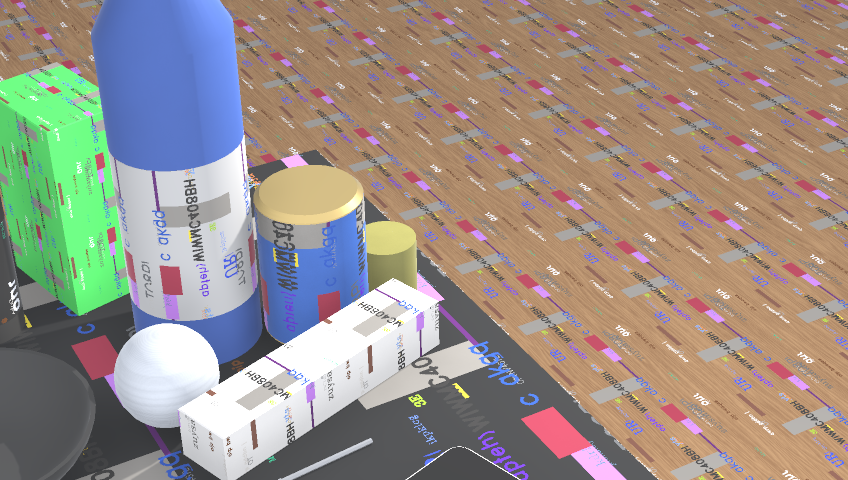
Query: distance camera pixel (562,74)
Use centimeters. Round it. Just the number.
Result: 274
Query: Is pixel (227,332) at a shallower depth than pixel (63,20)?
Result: Yes
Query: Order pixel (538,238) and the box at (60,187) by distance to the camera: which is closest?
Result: box at (60,187)
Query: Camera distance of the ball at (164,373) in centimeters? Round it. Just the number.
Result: 94
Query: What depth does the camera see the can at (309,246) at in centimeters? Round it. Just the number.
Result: 99
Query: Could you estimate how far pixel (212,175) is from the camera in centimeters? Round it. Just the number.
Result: 96
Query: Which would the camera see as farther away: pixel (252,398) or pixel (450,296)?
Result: pixel (450,296)
